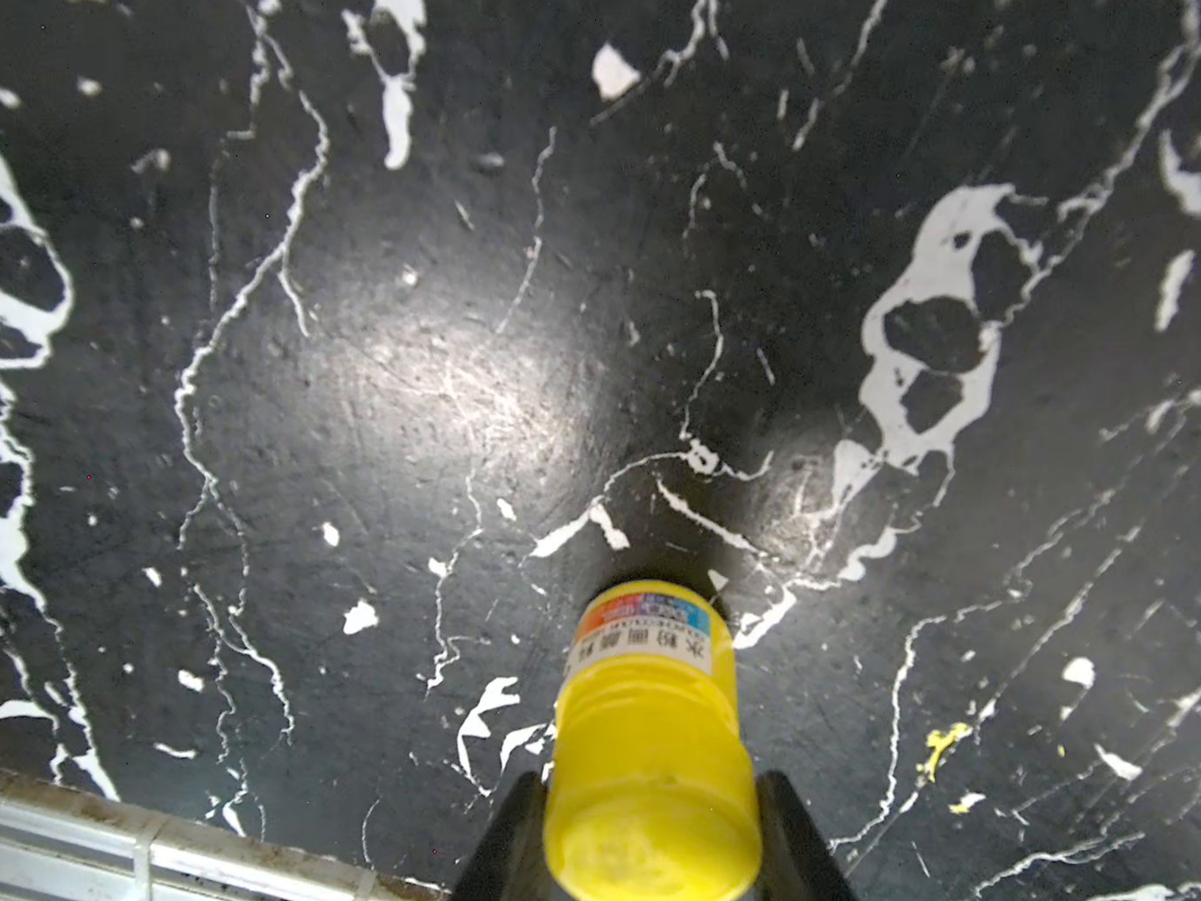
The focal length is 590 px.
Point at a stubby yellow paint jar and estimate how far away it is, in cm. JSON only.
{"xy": [652, 816], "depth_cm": 7.8}
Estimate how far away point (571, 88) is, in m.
0.084
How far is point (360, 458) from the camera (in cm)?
11.0
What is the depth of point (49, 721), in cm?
14.5
